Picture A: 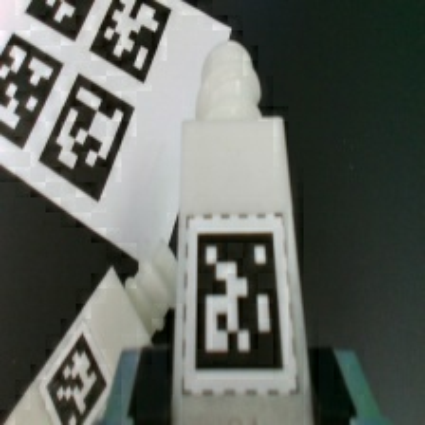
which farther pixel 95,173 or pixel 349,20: Pixel 349,20.
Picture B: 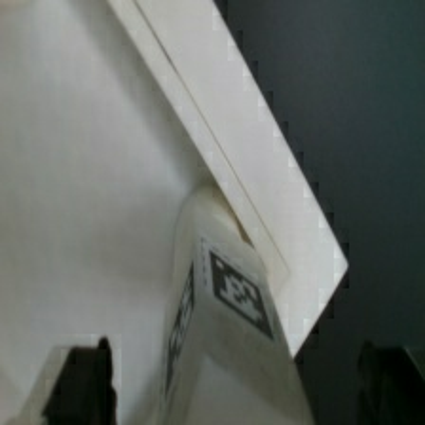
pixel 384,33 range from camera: 6 inches.
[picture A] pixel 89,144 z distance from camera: 8 inches.
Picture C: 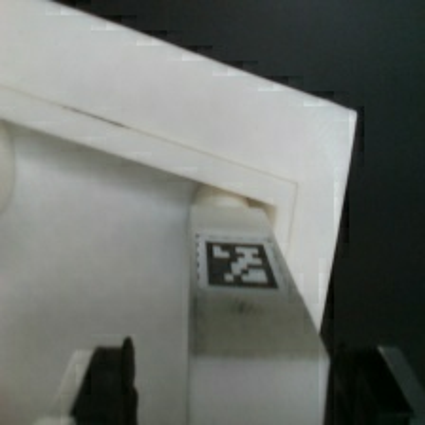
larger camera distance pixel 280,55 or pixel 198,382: Pixel 280,55.
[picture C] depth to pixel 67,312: 6 inches.
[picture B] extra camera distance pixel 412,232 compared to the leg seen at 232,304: 4 inches.
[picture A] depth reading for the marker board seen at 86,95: 9 inches.
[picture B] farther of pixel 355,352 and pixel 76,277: Pixel 355,352.
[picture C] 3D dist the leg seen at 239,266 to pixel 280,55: 3 inches.
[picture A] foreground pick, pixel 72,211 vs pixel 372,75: Pixel 72,211.
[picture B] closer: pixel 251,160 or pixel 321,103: Pixel 251,160.
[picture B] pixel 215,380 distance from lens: 3 inches.
